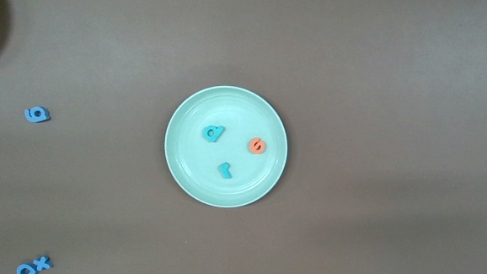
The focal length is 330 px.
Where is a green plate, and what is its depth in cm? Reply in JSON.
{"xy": [189, 182], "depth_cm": 54.8}
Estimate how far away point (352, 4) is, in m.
0.51
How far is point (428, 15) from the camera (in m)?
0.51
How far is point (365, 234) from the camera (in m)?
0.58
